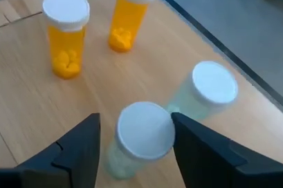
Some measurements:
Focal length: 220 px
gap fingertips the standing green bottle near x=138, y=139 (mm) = 17
